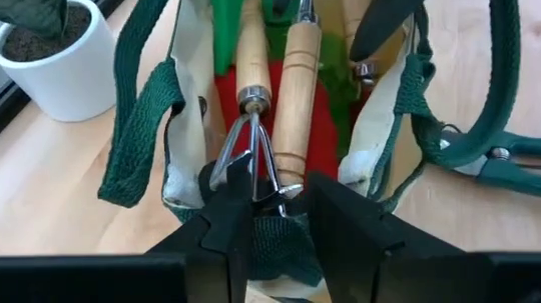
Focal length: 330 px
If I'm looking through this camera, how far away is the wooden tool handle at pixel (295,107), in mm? 128mm
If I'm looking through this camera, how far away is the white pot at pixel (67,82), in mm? 268mm
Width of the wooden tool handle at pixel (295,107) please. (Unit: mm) 15mm
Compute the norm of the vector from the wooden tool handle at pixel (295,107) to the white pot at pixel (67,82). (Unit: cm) 22.0cm
